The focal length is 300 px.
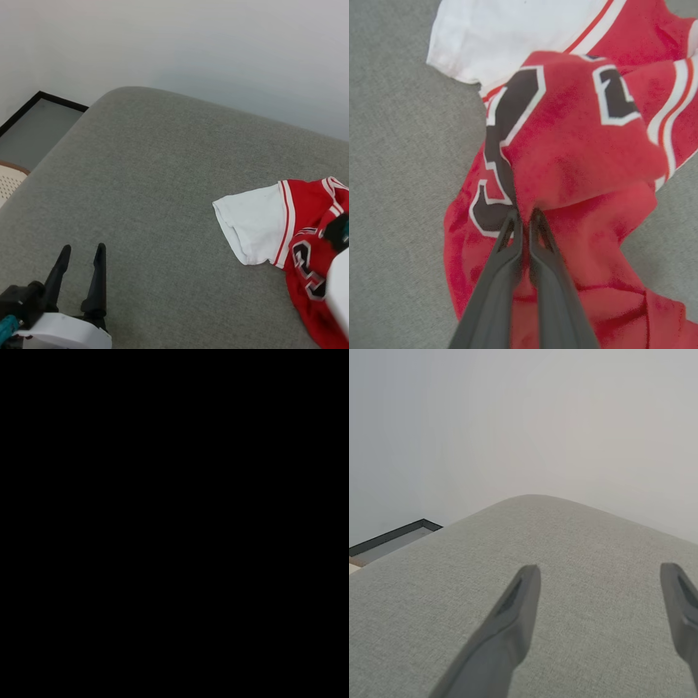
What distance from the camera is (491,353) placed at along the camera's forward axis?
0.701 m

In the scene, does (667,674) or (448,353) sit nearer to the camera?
(667,674)

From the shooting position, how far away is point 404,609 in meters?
0.301

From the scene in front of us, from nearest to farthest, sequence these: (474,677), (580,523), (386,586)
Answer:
(474,677), (386,586), (580,523)

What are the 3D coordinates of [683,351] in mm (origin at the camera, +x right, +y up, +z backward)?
(281, 314, -494)

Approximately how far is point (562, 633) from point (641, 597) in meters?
0.099

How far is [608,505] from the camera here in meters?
0.702

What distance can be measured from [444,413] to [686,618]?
849 mm

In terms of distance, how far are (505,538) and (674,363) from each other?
0.443 metres

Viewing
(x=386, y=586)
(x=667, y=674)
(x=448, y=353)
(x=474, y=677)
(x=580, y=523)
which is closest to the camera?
(x=474, y=677)

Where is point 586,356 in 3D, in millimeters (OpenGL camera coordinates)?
(123, 335, -593)

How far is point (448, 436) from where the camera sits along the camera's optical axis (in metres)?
0.851

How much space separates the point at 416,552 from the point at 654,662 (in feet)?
0.924

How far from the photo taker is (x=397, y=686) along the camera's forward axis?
0.239 m

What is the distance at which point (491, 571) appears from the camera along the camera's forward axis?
34.9cm

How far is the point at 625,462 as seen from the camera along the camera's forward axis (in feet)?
2.096

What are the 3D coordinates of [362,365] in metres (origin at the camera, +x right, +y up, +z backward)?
(-0.349, 0.351, -0.767)

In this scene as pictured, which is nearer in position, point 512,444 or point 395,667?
point 395,667

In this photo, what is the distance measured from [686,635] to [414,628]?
255 millimetres

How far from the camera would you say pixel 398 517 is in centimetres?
104.7

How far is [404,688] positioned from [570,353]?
616 millimetres

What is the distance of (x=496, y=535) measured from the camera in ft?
1.373

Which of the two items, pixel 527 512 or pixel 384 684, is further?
pixel 527 512
